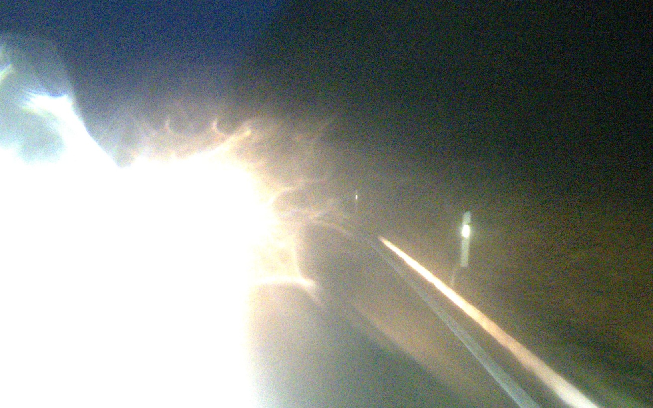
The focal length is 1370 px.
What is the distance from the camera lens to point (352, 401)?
9806mm

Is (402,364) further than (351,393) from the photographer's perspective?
Yes

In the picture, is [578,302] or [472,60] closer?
[578,302]

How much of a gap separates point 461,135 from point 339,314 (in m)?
30.5

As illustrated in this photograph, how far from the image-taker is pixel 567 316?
15611mm

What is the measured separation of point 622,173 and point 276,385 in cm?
1929

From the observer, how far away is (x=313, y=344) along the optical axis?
13084 millimetres

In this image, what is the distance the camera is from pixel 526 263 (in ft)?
77.1

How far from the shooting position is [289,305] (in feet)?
56.8

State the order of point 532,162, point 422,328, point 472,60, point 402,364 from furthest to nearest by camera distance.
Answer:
point 472,60
point 532,162
point 422,328
point 402,364

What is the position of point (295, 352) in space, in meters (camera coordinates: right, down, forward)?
(-0.28, 1.34, 12.44)

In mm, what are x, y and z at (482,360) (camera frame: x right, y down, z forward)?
(1385, 1374, 12111)

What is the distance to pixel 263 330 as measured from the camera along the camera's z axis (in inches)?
577

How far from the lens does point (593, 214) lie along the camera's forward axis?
26227 millimetres

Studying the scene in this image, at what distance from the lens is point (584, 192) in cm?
2967

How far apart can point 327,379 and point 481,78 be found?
3507cm

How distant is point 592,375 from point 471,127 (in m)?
36.3

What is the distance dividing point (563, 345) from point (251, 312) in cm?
500

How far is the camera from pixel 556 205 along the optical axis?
29872 mm

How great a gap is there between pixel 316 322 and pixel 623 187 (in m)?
14.2

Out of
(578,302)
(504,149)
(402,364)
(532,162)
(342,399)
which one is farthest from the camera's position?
(504,149)

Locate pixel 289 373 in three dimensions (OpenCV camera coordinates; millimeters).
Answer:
(-302, 1384, 11273)

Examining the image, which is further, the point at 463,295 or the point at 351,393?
the point at 463,295
